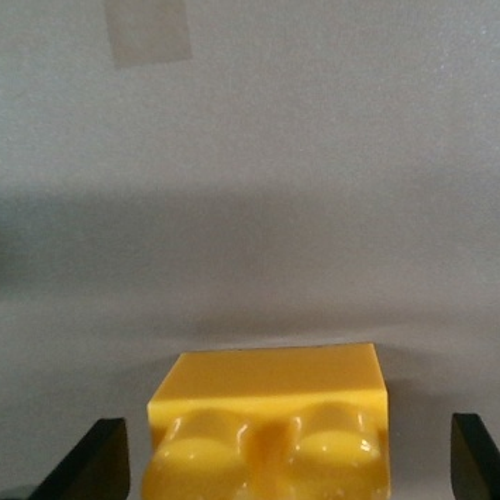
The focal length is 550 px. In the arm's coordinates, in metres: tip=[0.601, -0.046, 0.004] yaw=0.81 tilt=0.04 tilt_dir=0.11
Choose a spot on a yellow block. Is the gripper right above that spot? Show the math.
Yellow block: at (269, 457)
Spot straight below the gripper: (292, 426)
Error right in the image ≈ -0.006 m
Error up in the image ≈ 0.004 m
Image right, in the arm's axes = (cos(yaw), sin(yaw)) = (cos(0.81), sin(0.81)) = (0.689, 0.724)
Image up, in the arm's axes = (-sin(yaw), cos(yaw)) = (-0.724, 0.689)
Move = error right × image right + error up × image up = -0.006 × (0.689, 0.724) + 0.004 × (-0.724, 0.689) = (-0.007, -0.002) m
Goal = tip + move = (0.601, -0.046) + (-0.007, -0.002) = (0.594, -0.048) m
Distance to move = √((-0.007)² + (-0.002)²) = 0.007 m
Lined up (within 0.02 m)? 0.007 < 0.02, so yes
